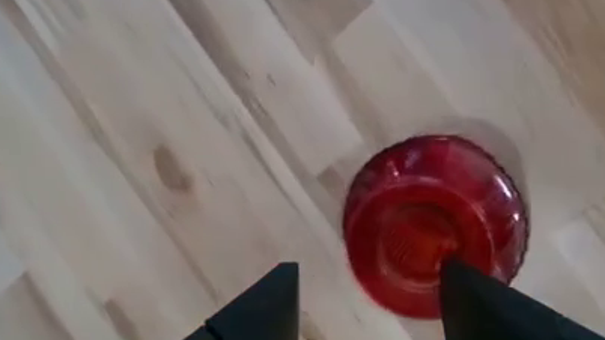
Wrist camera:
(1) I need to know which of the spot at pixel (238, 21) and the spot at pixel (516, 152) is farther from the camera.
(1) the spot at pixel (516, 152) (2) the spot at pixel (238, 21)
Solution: (2)
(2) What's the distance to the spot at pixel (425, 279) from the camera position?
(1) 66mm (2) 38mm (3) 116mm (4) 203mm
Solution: (3)
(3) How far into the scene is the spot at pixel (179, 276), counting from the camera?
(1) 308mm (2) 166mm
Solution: (1)
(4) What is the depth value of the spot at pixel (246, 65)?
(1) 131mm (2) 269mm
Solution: (2)
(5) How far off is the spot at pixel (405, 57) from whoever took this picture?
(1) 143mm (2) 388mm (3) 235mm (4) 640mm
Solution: (3)
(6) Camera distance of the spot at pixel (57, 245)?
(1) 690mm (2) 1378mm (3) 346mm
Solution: (3)
